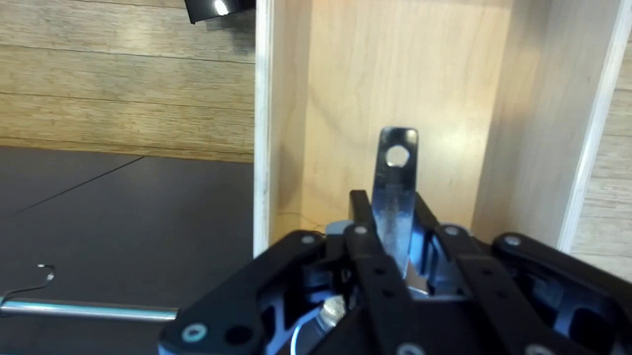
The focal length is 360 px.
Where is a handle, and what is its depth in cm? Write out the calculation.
Pixel: (395, 180)
Endpoints: (372, 200), (415, 203)
Apparent span = √((415 − 372)² + (203 − 200)²) = 43 px
Actual span ≈ 1.8 cm
Depth = focal length × actual span / apparent span = 360 × 1.8 / 43 = 15.1 cm
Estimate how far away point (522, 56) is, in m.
0.344
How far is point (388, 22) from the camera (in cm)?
33.8
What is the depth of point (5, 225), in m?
0.562
